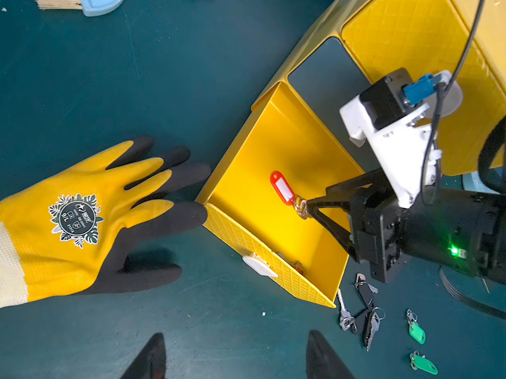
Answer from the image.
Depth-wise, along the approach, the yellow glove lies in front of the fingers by 0.12 meters.
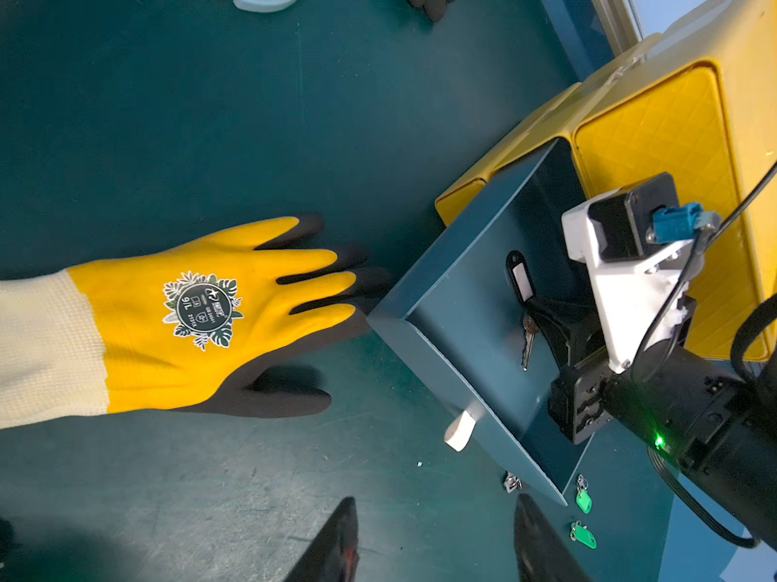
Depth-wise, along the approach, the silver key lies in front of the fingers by 0.17 meters.
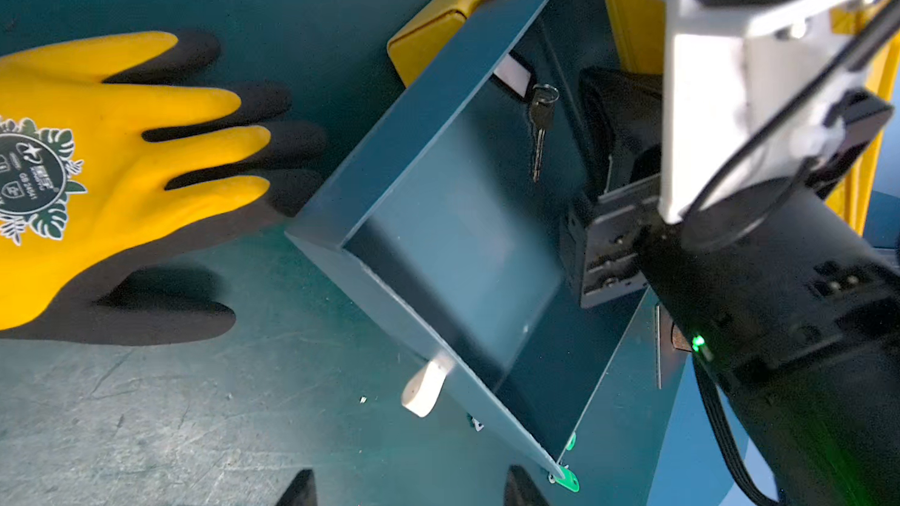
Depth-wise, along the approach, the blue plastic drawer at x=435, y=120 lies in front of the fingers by 0.09 meters.
